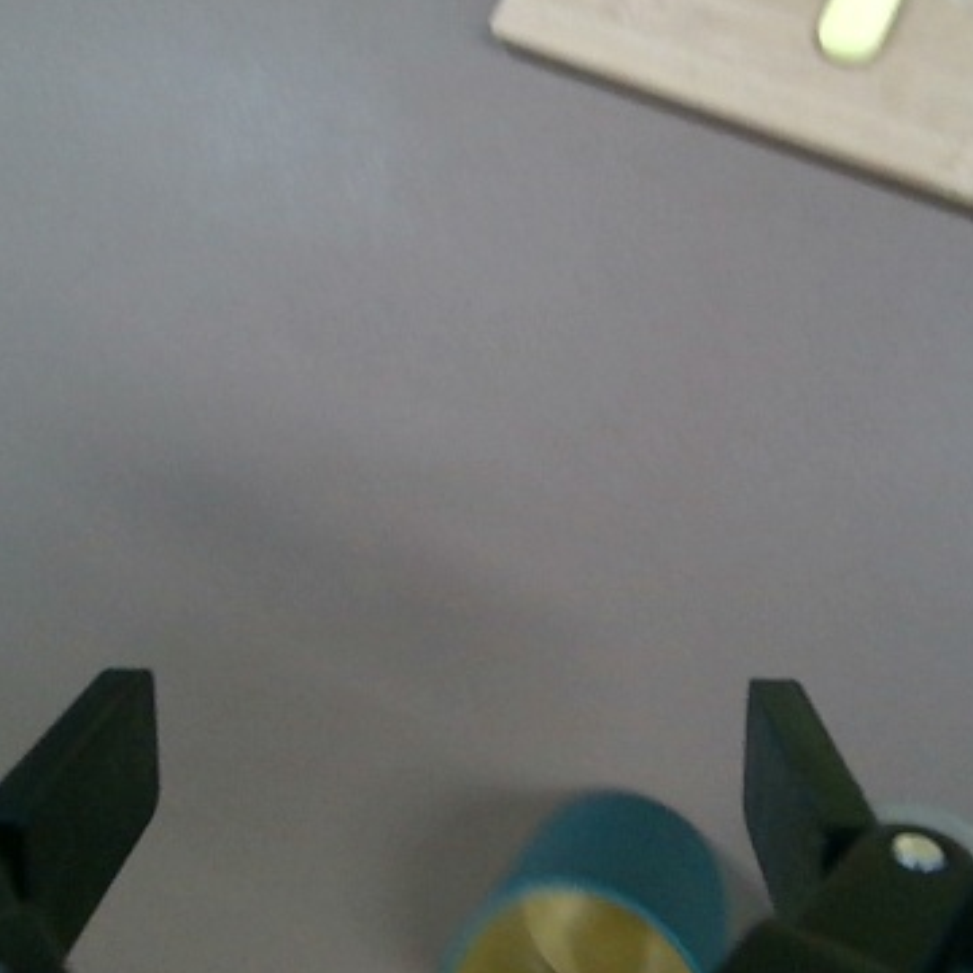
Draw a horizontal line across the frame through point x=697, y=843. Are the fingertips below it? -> No.
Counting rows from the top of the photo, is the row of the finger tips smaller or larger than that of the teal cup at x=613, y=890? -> The row number is smaller for the finger tips.
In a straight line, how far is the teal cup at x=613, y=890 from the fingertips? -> The teal cup at x=613, y=890 is 18.9cm away.
